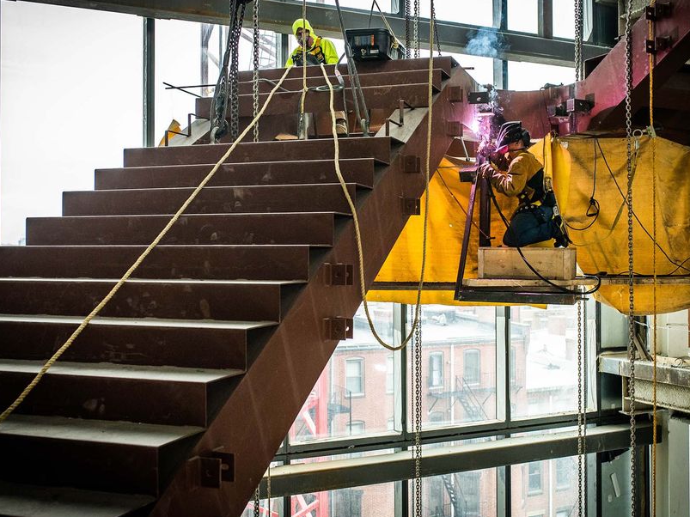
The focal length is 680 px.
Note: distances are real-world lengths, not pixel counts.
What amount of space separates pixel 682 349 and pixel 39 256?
8514 millimetres

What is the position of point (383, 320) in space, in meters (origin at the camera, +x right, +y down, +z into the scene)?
(0.52, 0.84, 9.17)

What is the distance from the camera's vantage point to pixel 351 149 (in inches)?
169

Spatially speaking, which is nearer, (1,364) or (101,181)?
(1,364)

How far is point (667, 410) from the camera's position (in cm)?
996

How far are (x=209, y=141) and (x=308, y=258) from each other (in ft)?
7.56

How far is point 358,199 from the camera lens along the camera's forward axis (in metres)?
3.77

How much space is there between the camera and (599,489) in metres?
10.2

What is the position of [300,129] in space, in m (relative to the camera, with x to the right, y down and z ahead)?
(-0.34, -1.00, 5.28)

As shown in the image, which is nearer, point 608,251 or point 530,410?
point 608,251

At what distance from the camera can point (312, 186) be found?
3718 mm

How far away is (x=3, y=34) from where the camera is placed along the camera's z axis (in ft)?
23.6

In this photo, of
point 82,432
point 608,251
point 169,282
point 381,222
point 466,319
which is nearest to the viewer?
point 82,432

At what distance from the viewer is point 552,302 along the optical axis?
534 centimetres

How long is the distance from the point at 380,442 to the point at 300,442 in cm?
109

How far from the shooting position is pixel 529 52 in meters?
9.55

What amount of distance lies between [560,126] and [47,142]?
5265mm

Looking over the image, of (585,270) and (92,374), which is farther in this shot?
(585,270)

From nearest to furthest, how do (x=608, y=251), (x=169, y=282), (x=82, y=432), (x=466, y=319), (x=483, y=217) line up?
(x=82, y=432) → (x=169, y=282) → (x=483, y=217) → (x=608, y=251) → (x=466, y=319)

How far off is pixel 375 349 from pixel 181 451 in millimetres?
6628

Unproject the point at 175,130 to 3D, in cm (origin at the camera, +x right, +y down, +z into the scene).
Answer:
(-132, -100, 537)

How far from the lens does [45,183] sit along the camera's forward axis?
7329 mm

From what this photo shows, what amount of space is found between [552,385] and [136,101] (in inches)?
275
